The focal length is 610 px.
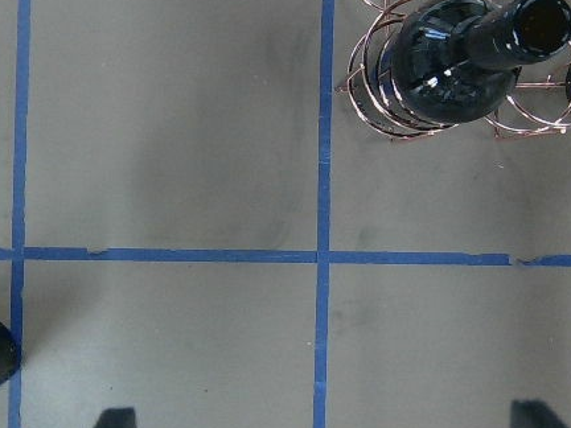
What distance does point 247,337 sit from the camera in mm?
502

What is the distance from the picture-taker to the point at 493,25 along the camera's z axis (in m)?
0.257

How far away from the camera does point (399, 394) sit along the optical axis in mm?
511

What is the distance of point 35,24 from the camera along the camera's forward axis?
18.89 inches

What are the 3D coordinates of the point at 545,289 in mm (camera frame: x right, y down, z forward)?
(215, 63, 512)

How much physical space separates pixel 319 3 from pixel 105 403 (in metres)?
0.368

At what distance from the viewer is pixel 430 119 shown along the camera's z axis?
355 mm

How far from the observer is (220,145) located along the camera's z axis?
0.493 metres

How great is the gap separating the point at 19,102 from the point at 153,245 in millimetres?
157

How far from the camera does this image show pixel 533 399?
0.517 m

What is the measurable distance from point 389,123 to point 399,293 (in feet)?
0.459

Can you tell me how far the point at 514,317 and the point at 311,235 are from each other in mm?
182

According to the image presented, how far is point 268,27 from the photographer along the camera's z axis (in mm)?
489

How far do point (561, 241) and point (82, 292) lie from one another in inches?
15.54

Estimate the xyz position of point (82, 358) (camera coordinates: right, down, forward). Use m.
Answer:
(-0.164, 0.117, 0.497)

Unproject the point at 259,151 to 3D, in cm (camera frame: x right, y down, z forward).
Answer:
(-2.1, -5.1, 49.4)

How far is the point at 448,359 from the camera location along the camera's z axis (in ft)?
1.677

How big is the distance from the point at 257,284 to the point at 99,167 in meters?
0.159
